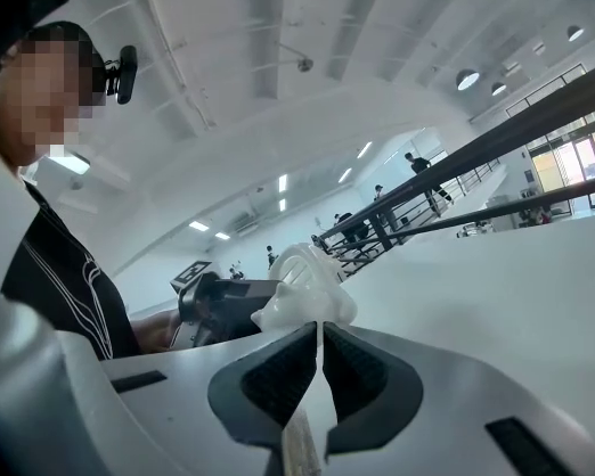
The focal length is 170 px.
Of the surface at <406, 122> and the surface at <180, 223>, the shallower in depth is the surface at <180, 223>.
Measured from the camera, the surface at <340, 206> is 559 cm away.
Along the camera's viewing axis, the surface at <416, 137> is 454 cm out.
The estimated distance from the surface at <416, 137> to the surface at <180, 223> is 700 cm.
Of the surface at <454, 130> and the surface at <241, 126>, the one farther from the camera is the surface at <454, 130>.
